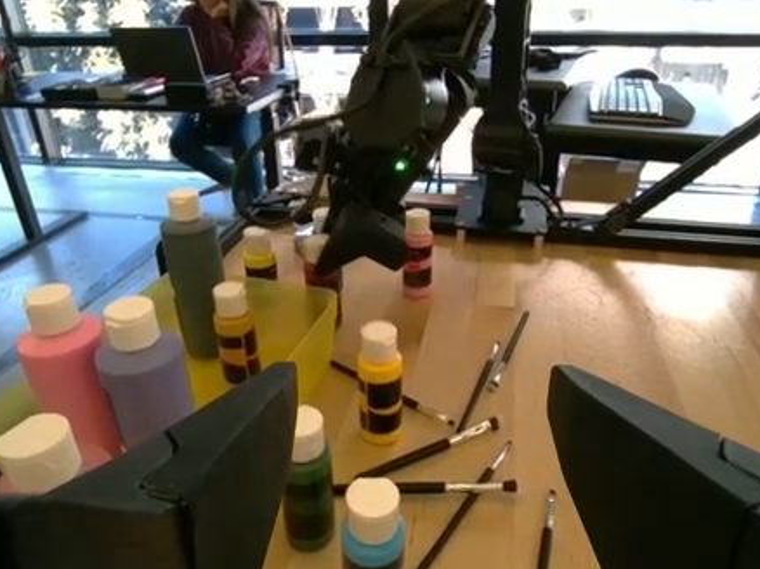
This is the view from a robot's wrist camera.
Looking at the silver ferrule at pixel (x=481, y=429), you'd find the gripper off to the left in this shot.
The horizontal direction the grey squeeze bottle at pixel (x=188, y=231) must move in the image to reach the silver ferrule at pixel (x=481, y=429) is right.
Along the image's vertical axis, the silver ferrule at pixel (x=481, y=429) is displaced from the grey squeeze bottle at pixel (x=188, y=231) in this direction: down.
